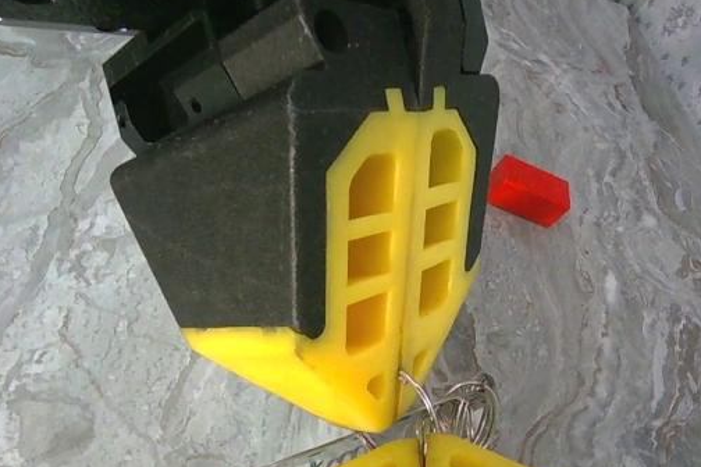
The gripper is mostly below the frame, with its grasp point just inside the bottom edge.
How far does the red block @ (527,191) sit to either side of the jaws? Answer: right by 8.4cm
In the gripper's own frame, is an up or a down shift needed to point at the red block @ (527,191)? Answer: down
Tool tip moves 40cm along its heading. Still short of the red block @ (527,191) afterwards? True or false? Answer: false
